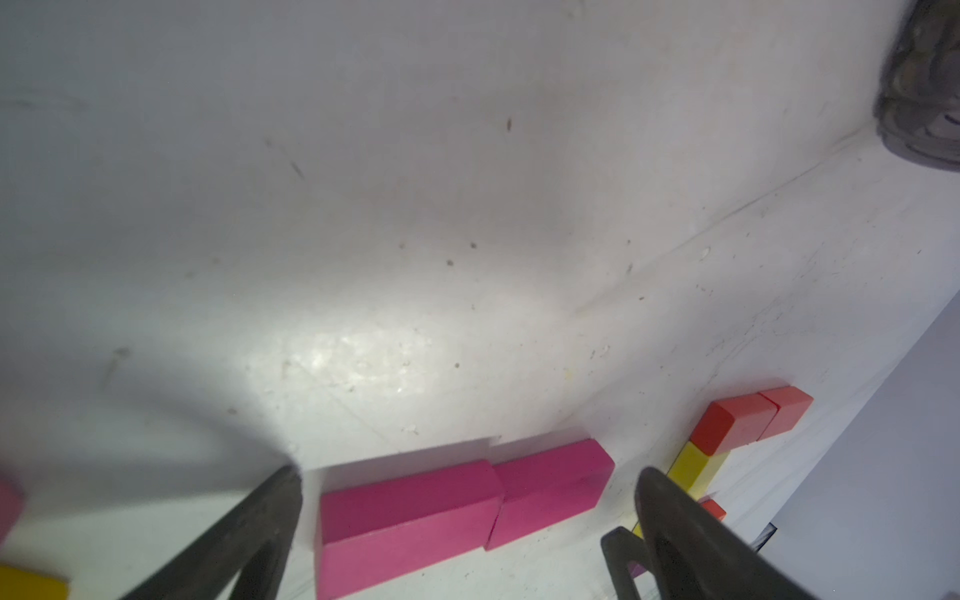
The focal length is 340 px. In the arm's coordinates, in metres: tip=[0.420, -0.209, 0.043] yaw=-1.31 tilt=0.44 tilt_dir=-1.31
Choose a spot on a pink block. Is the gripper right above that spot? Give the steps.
Pink block: at (398, 526)
Where the gripper would land: (445, 427)
Error right in the picture ≈ -0.021 m
Error up in the picture ≈ -0.016 m
Picture right, in the arm's axes = (cos(yaw), sin(yaw)) = (cos(-1.31), sin(-1.31)) = (0.258, -0.966)
Picture up, in the arm's axes = (-sin(yaw), cos(yaw)) = (0.966, 0.258)
Move = error right × picture right + error up × picture up = -0.021 × (0.258, -0.966) + (-0.016) × (0.966, 0.258) = (-0.021, 0.016) m
New position = tip + move = (0.420, -0.209) + (-0.021, 0.016) = (0.399, -0.193) m
Length of the move = √((-0.021)² + 0.016²) = 0.026 m
Lined up (within 0.02 m)? 0.026 ≥ 0.02, so no
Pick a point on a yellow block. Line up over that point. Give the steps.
Yellow block: at (695, 467)
Where the gripper would land: (445, 427)
Error right in the picture ≈ 0.164 m
Error up in the picture ≈ -0.103 m
Picture right, in the arm's axes = (cos(yaw), sin(yaw)) = (cos(-1.31), sin(-1.31)) = (0.258, -0.966)
Picture up, in the arm's axes = (-sin(yaw), cos(yaw)) = (0.966, 0.258)
Move = error right × picture right + error up × picture up = 0.164 × (0.258, -0.966) + (-0.103) × (0.966, 0.258) = (-0.057, -0.185) m
New position = tip + move = (0.420, -0.209) + (-0.057, -0.185) = (0.363, -0.394) m
Length of the move = √((-0.057)² + (-0.185)²) = 0.194 m
Lined up before the move (within 0.02 m)? 0.194 ≥ 0.02, so no
